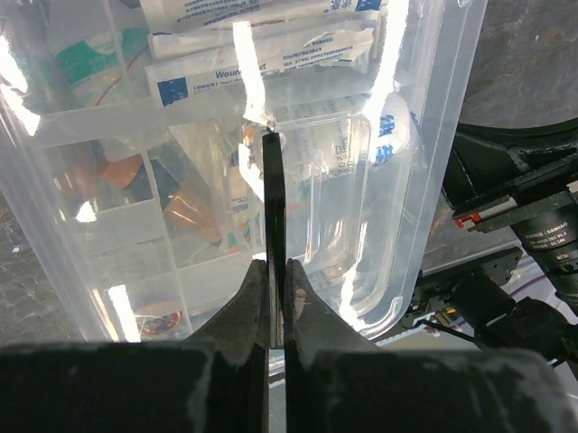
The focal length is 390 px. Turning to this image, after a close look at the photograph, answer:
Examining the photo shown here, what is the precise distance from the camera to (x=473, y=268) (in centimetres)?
52.2

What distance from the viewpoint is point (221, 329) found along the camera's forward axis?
3.22 inches

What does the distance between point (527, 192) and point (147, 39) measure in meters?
0.266

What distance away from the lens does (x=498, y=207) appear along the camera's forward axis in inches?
11.32

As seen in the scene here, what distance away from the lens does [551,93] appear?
1.318ft

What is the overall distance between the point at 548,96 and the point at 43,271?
1.615ft

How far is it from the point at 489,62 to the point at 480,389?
383 mm

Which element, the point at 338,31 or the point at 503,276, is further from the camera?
the point at 503,276

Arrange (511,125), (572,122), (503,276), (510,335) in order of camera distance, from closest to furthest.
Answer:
(572,122)
(511,125)
(510,335)
(503,276)

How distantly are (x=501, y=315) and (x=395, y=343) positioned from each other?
0.508 ft

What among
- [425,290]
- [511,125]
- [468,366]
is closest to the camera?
[468,366]

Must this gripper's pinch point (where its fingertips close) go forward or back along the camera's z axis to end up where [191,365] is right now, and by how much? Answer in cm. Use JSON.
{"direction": "back", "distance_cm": 11.6}

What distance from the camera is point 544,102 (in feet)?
1.325

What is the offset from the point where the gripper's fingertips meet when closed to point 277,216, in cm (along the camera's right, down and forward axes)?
(0.1, -1.9, -2.7)

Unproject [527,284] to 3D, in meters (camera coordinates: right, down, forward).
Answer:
(0.364, 0.104, 0.597)

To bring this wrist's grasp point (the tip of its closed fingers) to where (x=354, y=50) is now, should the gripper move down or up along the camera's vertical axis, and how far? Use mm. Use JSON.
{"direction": "up", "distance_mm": 80}

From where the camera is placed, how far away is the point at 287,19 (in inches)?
5.13

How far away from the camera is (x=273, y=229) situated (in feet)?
0.406

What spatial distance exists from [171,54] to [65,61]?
130 millimetres

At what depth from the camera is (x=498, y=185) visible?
293 millimetres

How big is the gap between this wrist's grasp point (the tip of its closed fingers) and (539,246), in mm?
241

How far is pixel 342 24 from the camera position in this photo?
0.449 feet

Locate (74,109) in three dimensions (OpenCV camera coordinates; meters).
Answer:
(-0.126, -0.063, 0.225)

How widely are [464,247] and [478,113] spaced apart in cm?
19.4

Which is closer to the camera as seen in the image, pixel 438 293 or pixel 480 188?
pixel 480 188

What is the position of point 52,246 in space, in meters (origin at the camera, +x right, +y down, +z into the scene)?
(-0.170, 0.022, 0.277)
